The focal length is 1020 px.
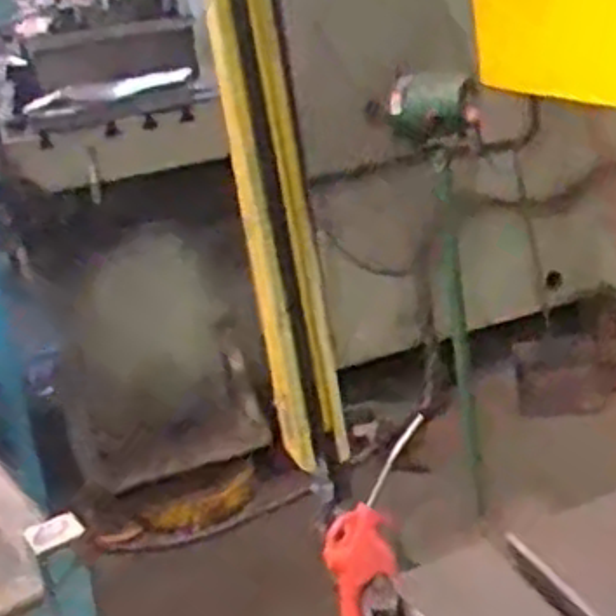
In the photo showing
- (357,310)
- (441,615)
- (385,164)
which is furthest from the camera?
(357,310)

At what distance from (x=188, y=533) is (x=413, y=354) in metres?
0.708

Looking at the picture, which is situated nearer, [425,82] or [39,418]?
[425,82]

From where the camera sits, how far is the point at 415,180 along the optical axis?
7.538 ft

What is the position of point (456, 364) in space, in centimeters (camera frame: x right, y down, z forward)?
(36.8, 13.9, 253.2)

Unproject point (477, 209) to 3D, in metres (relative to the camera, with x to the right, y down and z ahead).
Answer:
(0.401, -0.232, 2.392)

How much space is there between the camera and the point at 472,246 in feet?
8.156

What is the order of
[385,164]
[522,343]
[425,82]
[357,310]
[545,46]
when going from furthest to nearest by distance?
[522,343], [357,310], [385,164], [425,82], [545,46]

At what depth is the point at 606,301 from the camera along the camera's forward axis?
287.0cm

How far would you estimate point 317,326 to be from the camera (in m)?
0.935

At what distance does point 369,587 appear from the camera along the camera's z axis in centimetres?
95.2

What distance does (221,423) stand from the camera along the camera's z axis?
2.554 meters

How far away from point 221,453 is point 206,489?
100 millimetres

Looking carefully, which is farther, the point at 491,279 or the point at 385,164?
the point at 491,279

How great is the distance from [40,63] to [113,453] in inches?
35.87

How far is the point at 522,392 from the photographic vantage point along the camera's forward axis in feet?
9.519

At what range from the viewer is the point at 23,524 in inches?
38.71

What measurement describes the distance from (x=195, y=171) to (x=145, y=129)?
0.632ft

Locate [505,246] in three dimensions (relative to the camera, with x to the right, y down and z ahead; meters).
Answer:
(0.517, -0.161, 2.653)

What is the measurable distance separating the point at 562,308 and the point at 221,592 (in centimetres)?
119.8

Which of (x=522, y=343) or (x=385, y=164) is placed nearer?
(x=385, y=164)

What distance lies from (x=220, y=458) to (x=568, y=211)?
119.1 centimetres

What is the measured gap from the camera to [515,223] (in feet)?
8.570
